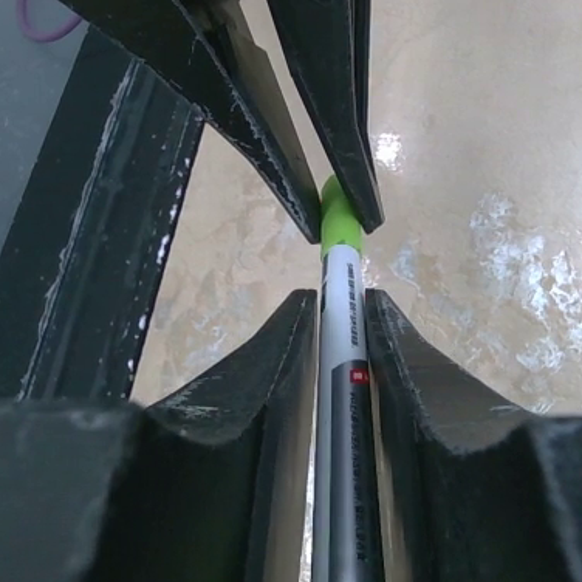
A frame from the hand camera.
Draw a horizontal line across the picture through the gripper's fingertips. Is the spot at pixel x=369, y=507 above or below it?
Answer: Below
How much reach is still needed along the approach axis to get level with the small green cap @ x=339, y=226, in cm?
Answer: 2.6 cm
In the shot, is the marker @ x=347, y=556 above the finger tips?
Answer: Nope
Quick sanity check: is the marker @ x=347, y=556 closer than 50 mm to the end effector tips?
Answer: Nope
